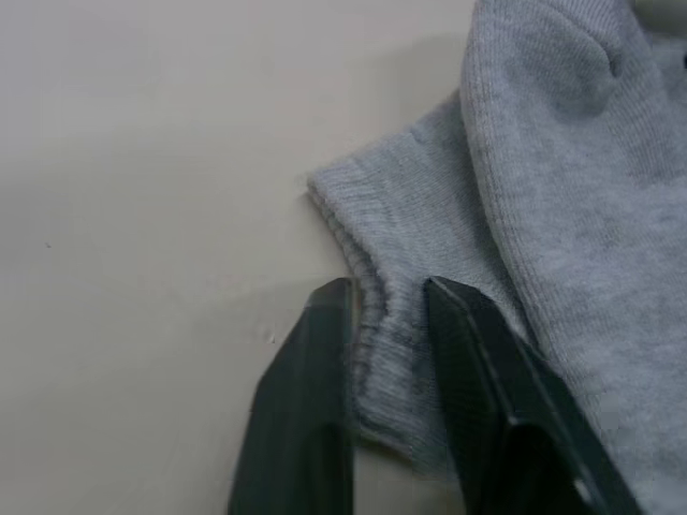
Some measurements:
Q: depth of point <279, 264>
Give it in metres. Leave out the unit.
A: 0.103
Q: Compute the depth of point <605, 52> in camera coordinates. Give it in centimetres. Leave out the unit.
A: 11.9
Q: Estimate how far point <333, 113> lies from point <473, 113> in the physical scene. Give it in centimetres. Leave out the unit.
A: 4.0
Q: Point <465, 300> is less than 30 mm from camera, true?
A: no
